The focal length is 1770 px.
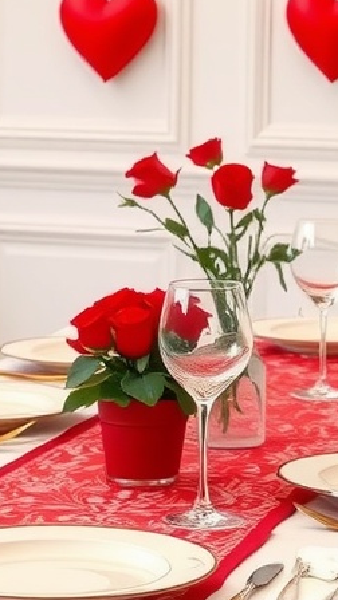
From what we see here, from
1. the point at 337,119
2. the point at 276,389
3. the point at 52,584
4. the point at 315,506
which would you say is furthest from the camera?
the point at 337,119

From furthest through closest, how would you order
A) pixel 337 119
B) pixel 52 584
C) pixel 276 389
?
pixel 337 119
pixel 276 389
pixel 52 584

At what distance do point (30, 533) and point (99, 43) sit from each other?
2922mm

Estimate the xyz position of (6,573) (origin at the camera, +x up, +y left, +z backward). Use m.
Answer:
(-0.24, 0.14, -1.53)

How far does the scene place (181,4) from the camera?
4395mm

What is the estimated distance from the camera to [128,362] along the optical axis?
6.07ft

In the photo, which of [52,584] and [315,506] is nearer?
[52,584]

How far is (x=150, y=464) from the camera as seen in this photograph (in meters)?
1.91

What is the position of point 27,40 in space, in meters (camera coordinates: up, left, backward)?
(0.67, 0.36, -4.57)

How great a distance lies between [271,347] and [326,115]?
63.6 inches

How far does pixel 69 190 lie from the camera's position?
4.55 metres

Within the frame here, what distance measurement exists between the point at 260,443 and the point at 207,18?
243 centimetres

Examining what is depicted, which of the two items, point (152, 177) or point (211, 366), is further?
point (152, 177)

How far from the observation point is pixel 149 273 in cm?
452

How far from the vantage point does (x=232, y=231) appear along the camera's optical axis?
2.09 meters

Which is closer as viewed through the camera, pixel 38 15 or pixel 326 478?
pixel 326 478

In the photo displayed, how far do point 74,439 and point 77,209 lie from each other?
95.1 inches

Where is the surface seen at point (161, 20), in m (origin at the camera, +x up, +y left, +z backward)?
(0.70, 0.02, -4.43)

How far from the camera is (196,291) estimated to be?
1610 millimetres

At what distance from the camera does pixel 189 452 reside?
2.12 m

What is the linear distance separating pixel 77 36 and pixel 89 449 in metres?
2.48

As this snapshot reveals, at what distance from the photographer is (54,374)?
8.30ft

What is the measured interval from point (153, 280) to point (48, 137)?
1.50 ft
